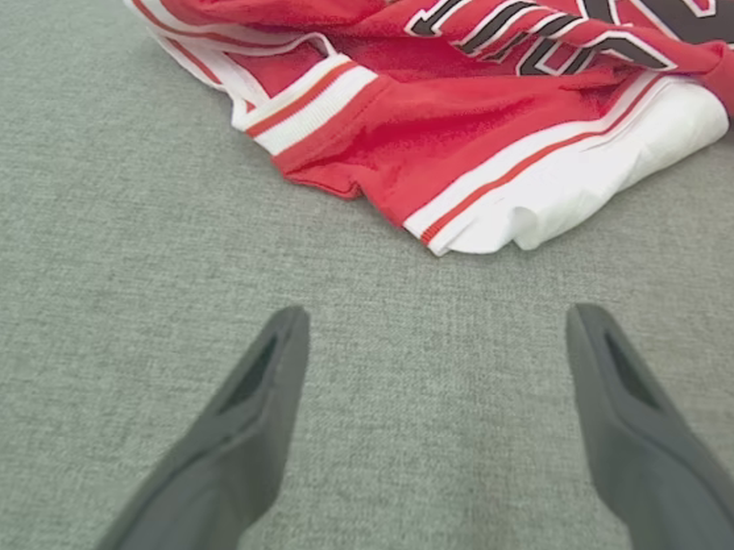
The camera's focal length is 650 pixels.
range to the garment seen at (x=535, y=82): 10 inches
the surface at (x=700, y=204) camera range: 9 inches
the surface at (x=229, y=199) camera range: 9 inches
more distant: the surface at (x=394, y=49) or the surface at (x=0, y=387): the surface at (x=394, y=49)
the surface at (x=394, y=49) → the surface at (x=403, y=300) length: 5 inches
